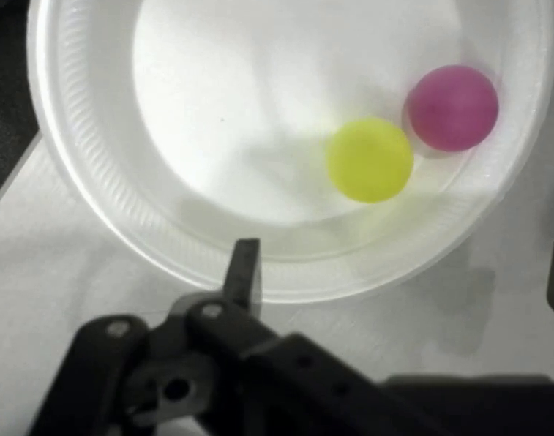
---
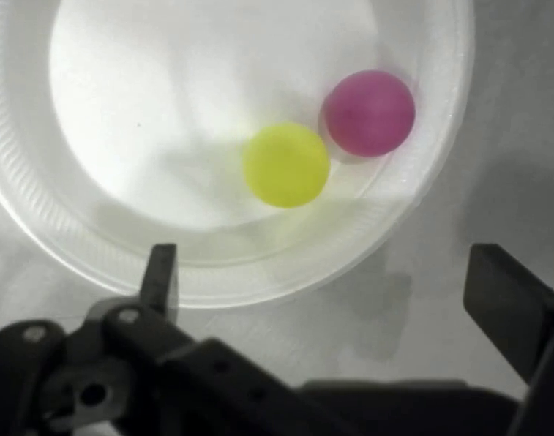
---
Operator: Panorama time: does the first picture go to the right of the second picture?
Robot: no
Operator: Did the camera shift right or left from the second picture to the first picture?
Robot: left
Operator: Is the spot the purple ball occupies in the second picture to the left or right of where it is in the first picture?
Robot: left
